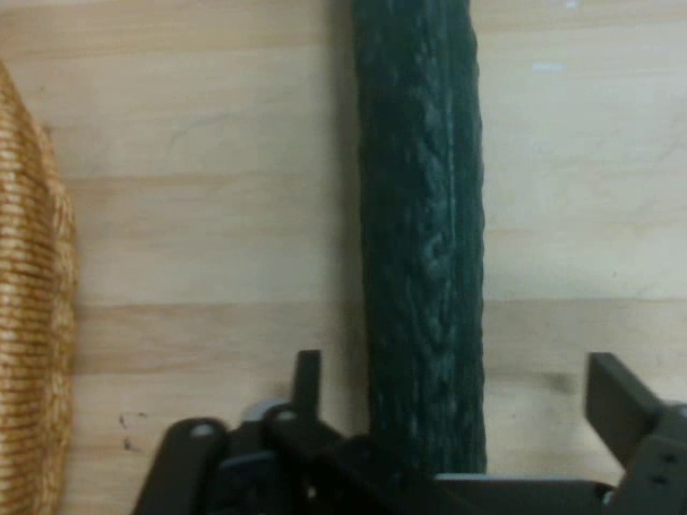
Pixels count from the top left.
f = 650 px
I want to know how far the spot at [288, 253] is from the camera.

20.5 cm.

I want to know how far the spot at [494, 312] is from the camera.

19.4 cm.

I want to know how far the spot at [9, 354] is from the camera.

16.3 cm.

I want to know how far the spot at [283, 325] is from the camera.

20.2 cm.

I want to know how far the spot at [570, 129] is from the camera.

19.8 cm.

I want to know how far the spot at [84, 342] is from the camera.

20.8 cm.

